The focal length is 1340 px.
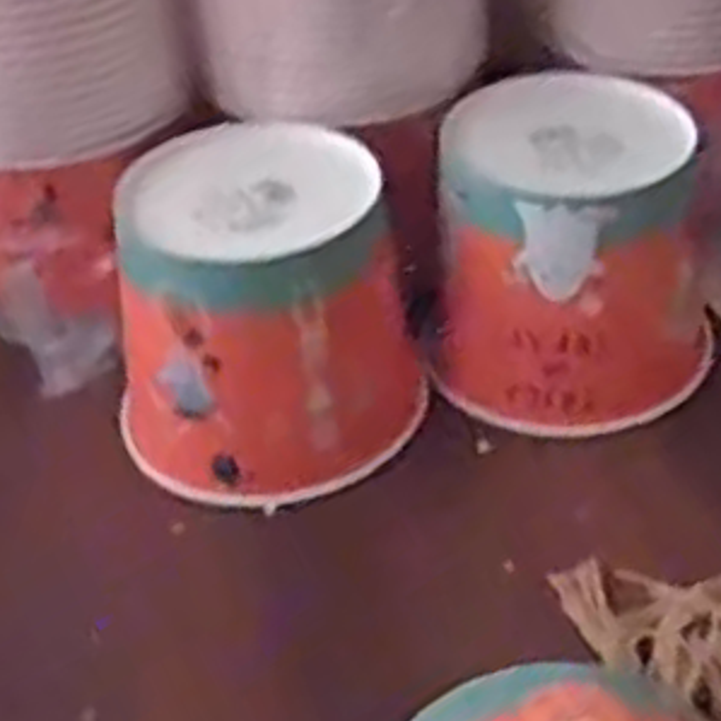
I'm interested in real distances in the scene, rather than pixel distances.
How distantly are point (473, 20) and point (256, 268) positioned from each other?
21.2 centimetres

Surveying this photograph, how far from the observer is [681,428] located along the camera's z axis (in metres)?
0.738

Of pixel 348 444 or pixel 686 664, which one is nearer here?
pixel 686 664

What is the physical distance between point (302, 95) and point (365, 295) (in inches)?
4.80

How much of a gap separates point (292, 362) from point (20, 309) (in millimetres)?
211

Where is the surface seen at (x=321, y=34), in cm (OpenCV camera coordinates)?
(-2.0, -17.0, 69.1)

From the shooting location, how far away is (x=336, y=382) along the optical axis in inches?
26.61

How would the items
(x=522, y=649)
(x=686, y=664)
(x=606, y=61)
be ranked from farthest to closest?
(x=606, y=61)
(x=522, y=649)
(x=686, y=664)

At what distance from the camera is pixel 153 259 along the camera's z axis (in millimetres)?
645

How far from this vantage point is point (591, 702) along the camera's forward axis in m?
0.429

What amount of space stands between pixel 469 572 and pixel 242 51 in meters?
0.299

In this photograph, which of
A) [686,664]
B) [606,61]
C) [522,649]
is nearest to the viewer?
[686,664]

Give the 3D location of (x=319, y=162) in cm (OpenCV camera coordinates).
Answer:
(-2.1, -10.3, 69.5)

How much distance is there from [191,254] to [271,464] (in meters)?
0.113

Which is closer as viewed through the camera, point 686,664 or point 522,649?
point 686,664

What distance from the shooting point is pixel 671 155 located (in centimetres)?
67.4

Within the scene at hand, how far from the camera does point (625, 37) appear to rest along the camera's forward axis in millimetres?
778

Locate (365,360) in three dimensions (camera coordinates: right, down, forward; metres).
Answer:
(0.003, -0.001, 0.682)

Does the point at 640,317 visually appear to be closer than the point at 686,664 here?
No

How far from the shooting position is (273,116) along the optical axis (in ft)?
2.402

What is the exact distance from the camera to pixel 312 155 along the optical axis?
27.61 inches

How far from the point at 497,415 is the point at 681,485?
106 mm

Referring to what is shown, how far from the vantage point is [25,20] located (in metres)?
0.679
